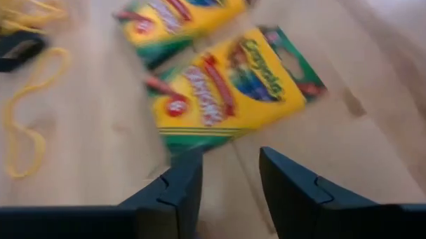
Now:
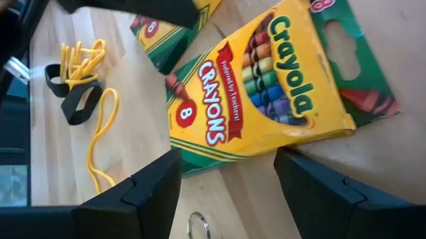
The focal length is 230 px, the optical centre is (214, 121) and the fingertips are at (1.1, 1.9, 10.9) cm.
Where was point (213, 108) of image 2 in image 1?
[204, 98]
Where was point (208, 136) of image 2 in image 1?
[204, 119]
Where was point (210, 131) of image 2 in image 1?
[204, 115]
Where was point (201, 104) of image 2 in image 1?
[191, 96]
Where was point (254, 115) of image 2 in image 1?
[243, 98]
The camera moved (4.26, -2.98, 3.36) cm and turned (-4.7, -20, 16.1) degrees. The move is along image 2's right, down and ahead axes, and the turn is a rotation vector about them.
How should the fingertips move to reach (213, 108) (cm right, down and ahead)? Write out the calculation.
In image 1: (204, 98)
Lens distortion: small
Without the rotation = (204, 98) rotated by (4.7, 20, -16.1) degrees = (277, 70)
Disparity in x = 277 - 213 = 64 px
Pixels from centre = 277 - 214 = 63 px
Depth = (focal length * move right - pixels from centre * move ahead) / disparity = (230 * 4.26 - 63 * 3.36) / 64 = (979.8 - 211.68) / 64 = 768.12 / 64 = 12.0 cm
Right of the camera = (x - centre x) * depth / focal length = (213 - 214) * 12.0 / 230 = -0.1 cm
Down from the camera = (y - centre y) * depth / focal length = (108 - 121) * 12.0 / 230 = -0.7 cm
Offset = (right, down, depth) - fingertips = (-0.1, -0.7, 12.0) - (1.1, 1.9, 10.9) = (-1.2, -2.6, 1.1) cm
Between the fingers? no
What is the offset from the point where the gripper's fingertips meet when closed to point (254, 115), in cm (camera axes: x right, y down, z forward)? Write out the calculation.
In image 1: (243, 98)
Lens distortion: small
Without the rotation = (243, 98) rotated by (4.7, 20, -16.1) degrees = (320, 55)
Disparity in x = 320 - 254 = 66 px
Pixels from centre = 320 - 214 = 106 px
Depth = (focal length * move right - pixels from centre * move ahead) / disparity = (230 * 4.26 - 106 * 3.36) / 66 = (979.8 - 356.16) / 66 = 623.64 / 66 = 9.4 cm
Right of the camera = (x - centre x) * depth / focal length = (254 - 214) * 9.4 / 230 = 1.6 cm
Down from the camera = (y - centre y) * depth / focal length = (115 - 121) * 9.4 / 230 = -0.2 cm
Offset = (right, down, depth) - fingertips = (1.6, -0.2, 9.4) - (1.1, 1.9, 10.9) = (0.5, -2.1, -1.5) cm
Between the fingers? no
